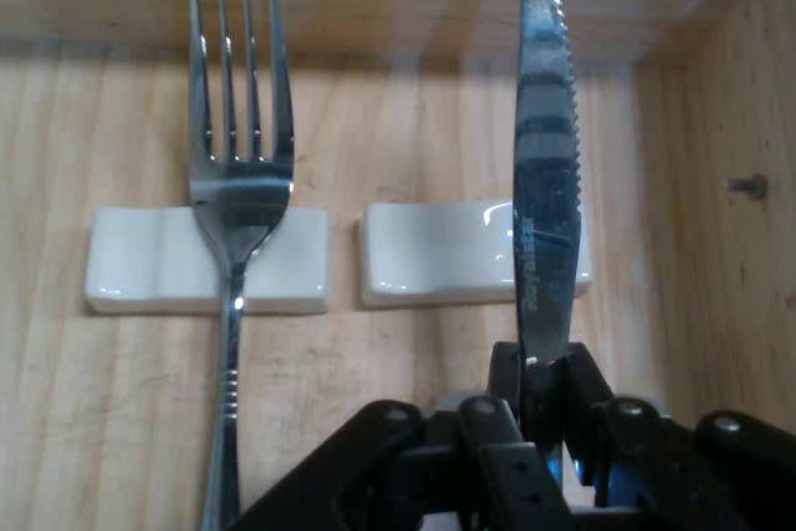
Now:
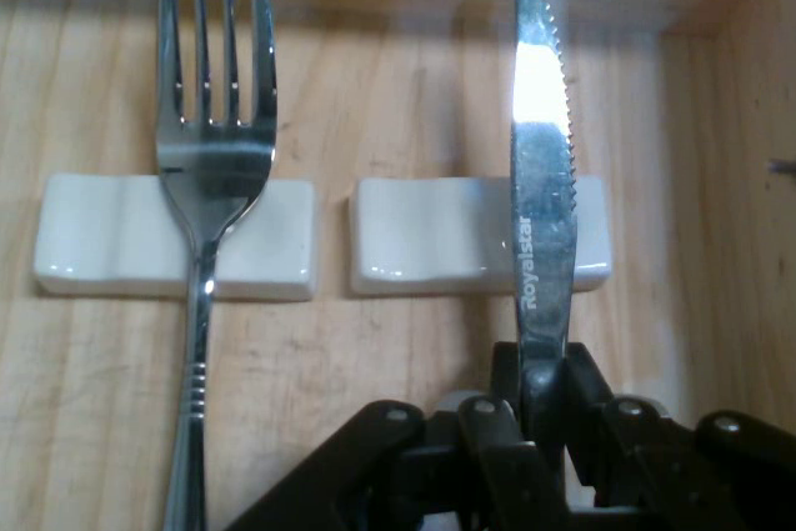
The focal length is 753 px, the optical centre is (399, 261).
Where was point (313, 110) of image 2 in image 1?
[325, 144]
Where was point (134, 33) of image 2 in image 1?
[166, 81]
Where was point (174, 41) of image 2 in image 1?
[204, 91]
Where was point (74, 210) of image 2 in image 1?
[119, 239]
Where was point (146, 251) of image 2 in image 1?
[183, 273]
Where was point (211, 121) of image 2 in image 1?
[237, 158]
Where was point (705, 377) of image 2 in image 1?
[681, 374]
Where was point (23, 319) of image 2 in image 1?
[75, 335]
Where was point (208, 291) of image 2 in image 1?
[237, 307]
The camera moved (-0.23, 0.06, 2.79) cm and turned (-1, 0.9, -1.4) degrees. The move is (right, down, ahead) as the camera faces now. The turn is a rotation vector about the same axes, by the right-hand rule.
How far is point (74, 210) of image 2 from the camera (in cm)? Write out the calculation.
In image 1: (119, 239)
Lens distortion: small
Corrected for the turn = (119, 239) rotated by (1, -0.9, 1.4) degrees = (106, 219)
Shift in x = 106 − 74 = 32 px
Pixels from centre = 106 − 399 = -293 px
Depth = (focal length × move right − pixels from centre × move ahead) / shift = (753 × (-0.23) − (-293) × 2.79) / 32 = (-173.19 − (-817.47)) / 32 = 644.28 / 32 = 20.1 cm
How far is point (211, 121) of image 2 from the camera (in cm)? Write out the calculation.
In image 1: (237, 158)
Lens distortion: small
Corrected for the turn = (237, 158) rotated by (1, -0.9, 1.4) degrees = (227, 140)
Shift in y = 140 − 121 = 19 px
Pixels from centre = 140 − 261 = -121 px
Depth = (focal length × move down − pixels from centre × move ahead) / shift = (753 × 0.06 − (-121) × 2.79) / 19 = (45.18 − (-337.59)) / 19 = 382.77 / 19 = 20.1 cm
